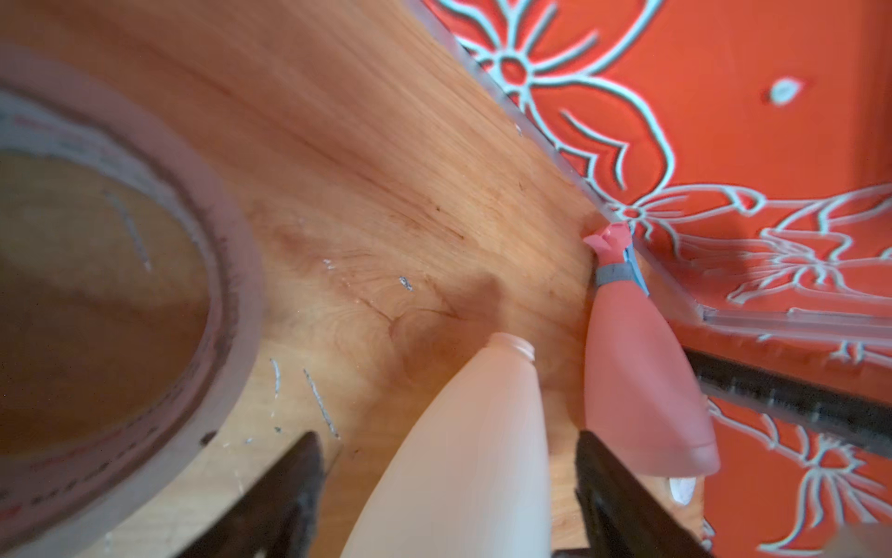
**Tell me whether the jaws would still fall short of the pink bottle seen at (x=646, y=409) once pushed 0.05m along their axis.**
yes

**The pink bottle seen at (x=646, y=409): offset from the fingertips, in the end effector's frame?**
right by 0.136m, down by 0.093m and forward by 0.092m

